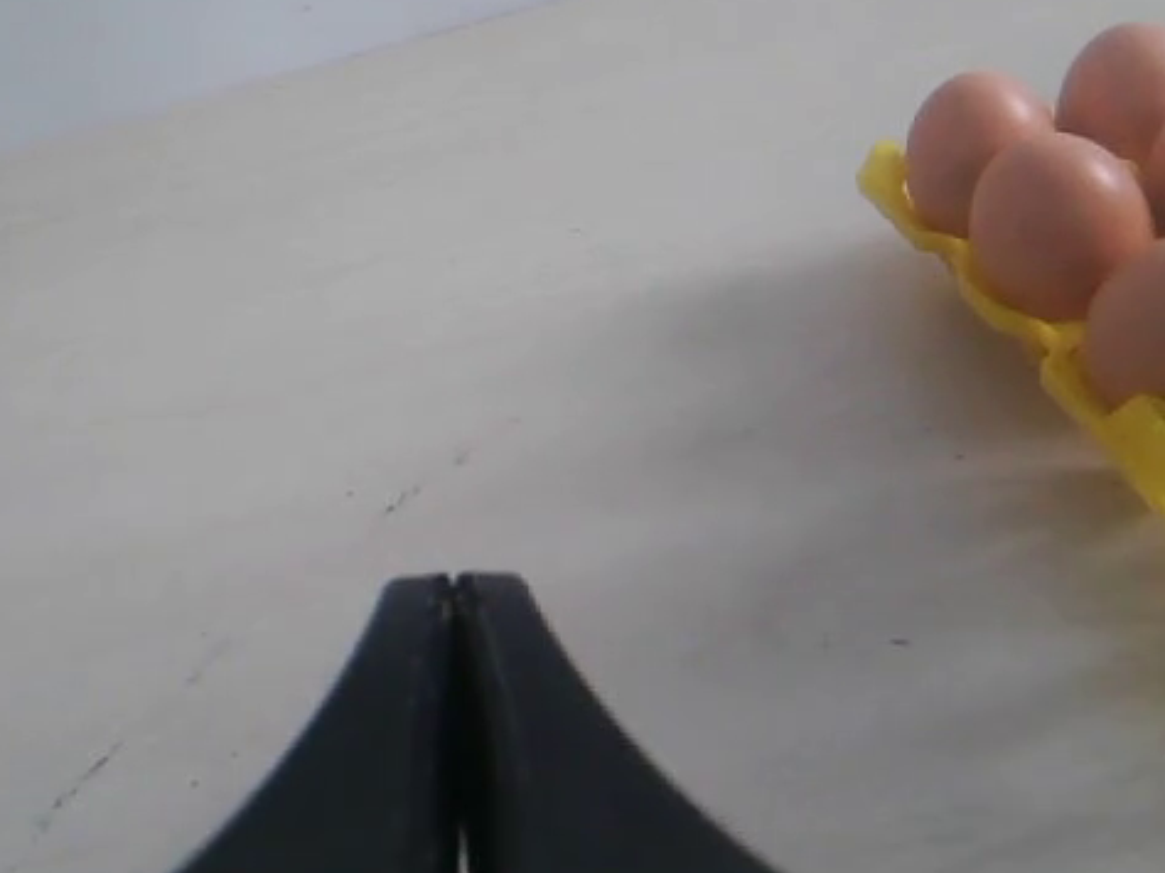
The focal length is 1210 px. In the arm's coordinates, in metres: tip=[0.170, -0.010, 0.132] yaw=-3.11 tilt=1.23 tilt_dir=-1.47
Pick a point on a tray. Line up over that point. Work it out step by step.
Tray: pixel (1131, 446)
Where the gripper would land: below the picture
Offset right in the picture ≈ 0.133 m
Offset up in the picture ≈ 0.123 m
Picture right, in the arm's axes = (cos(yaw), sin(yaw)) = (cos(-3.11), sin(-3.11)) = (-1.000, -0.032)
Picture up, in the arm's axes = (-sin(yaw), cos(yaw)) = (0.032, -1.000)
Move = offset right × picture right + offset up × picture up = 0.133 × (-1.000, -0.032) + 0.123 × (0.032, -1.000) = (-0.129, -0.127) m
Target = tip + move = (0.170, -0.010) + (-0.129, -0.127) = (0.041, -0.137) m
Distance to move = √((-0.129)² + (-0.127)²) = 0.181 m
Lined up already (within 0.02 m)? 0.181 ≥ 0.02, so no
